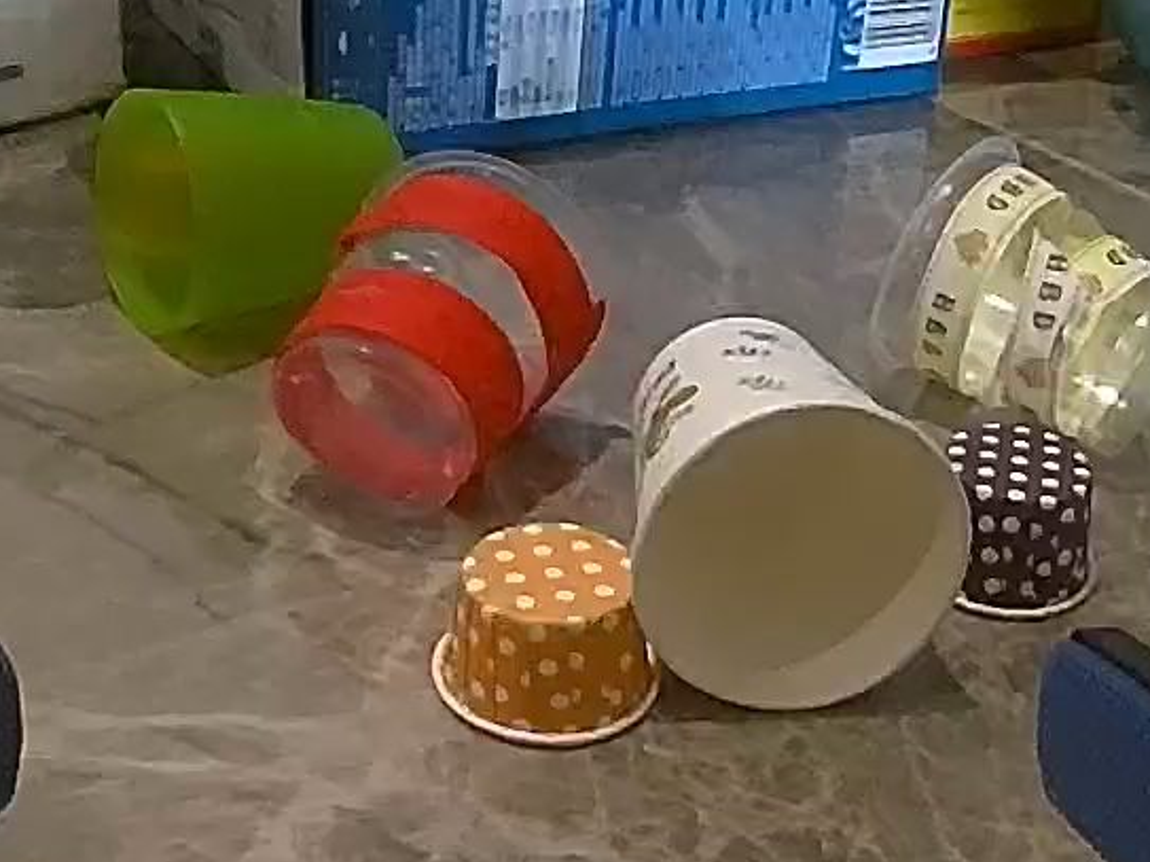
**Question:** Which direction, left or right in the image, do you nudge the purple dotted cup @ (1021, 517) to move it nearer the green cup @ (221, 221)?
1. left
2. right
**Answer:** 1.

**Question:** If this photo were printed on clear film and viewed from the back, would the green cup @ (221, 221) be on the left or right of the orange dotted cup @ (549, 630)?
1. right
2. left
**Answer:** 1.

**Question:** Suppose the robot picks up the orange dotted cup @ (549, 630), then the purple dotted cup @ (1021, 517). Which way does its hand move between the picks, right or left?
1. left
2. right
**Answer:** 2.

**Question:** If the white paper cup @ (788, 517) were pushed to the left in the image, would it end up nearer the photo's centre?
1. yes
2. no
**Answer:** 1.

